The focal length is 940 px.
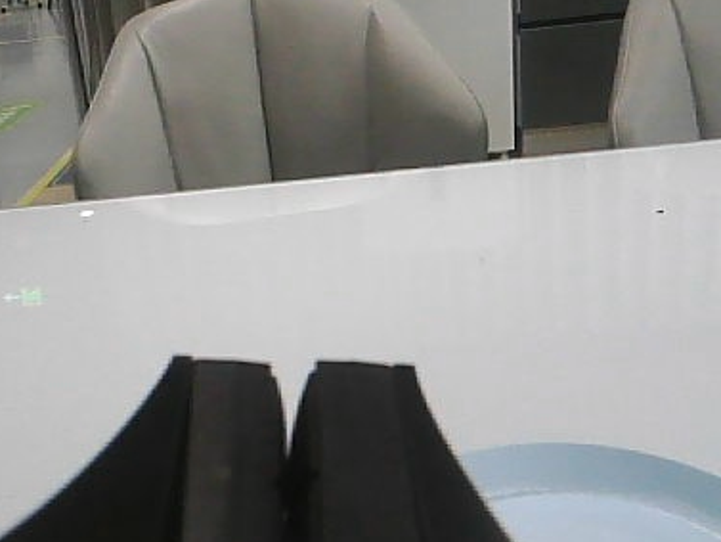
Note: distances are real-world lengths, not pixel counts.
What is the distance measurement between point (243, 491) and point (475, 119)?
102.4cm

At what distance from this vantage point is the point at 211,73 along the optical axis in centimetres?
113.8

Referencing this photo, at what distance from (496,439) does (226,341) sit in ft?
0.644

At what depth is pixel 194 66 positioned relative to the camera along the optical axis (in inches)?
44.40

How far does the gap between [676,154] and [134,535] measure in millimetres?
879

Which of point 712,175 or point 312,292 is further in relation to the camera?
point 712,175

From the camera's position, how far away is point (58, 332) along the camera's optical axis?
629 millimetres

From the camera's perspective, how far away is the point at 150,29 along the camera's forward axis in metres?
1.125

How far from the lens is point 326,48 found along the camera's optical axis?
114.6cm

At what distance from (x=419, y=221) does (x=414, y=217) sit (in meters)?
0.012

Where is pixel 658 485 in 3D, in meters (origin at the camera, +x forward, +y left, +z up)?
(0.426, -0.129, -0.092)

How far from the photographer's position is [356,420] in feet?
0.326

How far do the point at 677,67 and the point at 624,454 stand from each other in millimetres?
737

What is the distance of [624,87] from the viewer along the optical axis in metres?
1.024

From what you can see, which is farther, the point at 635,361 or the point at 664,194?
the point at 664,194

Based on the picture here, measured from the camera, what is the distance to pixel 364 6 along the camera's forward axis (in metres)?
1.156

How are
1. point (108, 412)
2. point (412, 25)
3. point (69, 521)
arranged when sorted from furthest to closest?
point (412, 25), point (108, 412), point (69, 521)

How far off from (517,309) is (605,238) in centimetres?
13.6

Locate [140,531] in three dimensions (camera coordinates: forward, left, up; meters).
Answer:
(0.078, 0.018, -0.022)

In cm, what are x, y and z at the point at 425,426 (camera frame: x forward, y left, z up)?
(10.0, -0.7, -1.6)

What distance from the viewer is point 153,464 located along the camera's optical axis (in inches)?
3.50

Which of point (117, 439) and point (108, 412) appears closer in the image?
point (117, 439)

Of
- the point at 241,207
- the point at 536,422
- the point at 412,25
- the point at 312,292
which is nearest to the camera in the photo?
the point at 536,422
